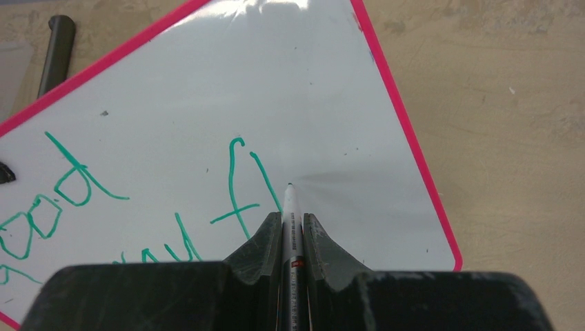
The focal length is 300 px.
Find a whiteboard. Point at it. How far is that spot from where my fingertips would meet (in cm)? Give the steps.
Where the fingertips would meet: pixel (293, 222), depth ~ 14.8 cm
Whiteboard: pixel (242, 103), depth ~ 17.7 cm
Ahead = object depth - fingertip depth = 17.7 - 14.8 = 2.9 cm
Right of the fingertips ~ -3.1 cm
Down from the fingertips ~ -6.5 cm
Straight-line distance = sqrt(ahead**2 + right**2 + down**2) = sqrt(2.9**2 + (-3.1)**2 + (-6.5)**2) = 7.8 cm
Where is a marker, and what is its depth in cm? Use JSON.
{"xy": [289, 310], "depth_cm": 9.1}
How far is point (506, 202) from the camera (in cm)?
27.4
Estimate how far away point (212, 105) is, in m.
0.176
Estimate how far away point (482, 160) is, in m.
0.284
